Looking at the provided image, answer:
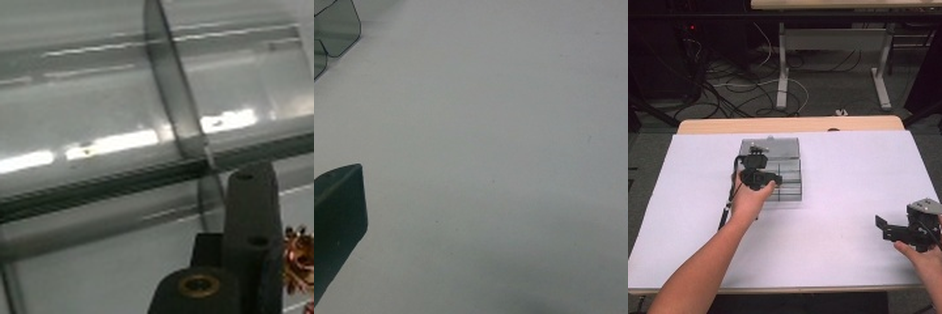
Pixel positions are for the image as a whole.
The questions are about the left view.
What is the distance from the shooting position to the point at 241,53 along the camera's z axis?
0.190 m

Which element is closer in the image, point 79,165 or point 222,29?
point 79,165

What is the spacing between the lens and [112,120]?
0.174 m

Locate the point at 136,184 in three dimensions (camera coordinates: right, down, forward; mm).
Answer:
(-5, 8, 156)

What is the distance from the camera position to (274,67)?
19.0cm

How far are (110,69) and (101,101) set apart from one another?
0.038 feet

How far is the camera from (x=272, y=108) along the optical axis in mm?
184

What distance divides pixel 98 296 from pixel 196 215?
0.126 feet

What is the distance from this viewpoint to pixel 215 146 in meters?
0.175

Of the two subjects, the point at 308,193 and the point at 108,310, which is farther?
the point at 308,193

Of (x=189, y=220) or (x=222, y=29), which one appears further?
(x=222, y=29)

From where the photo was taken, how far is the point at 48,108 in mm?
172

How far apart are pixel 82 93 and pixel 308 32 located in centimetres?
8.5

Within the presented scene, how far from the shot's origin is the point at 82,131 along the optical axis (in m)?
0.171

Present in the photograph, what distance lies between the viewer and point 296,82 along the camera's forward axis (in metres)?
0.189

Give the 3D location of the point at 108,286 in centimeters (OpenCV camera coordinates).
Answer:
(-1.4, 3.8, 15.5)
